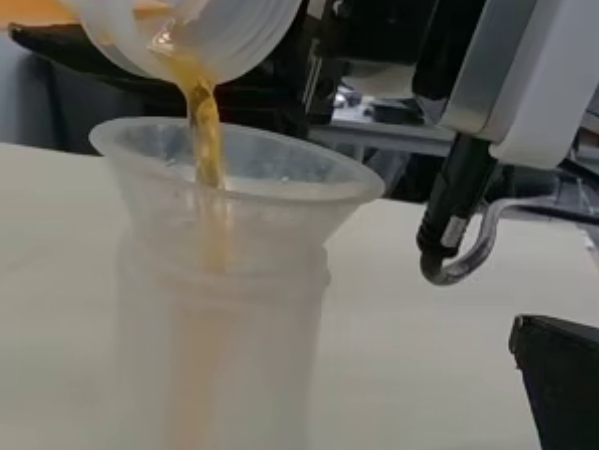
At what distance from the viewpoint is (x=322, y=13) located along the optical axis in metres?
0.18

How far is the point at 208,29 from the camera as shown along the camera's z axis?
0.564ft

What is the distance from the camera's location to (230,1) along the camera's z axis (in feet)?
0.56

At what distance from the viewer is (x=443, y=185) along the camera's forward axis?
0.22 meters

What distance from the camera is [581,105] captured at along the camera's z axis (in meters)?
0.18
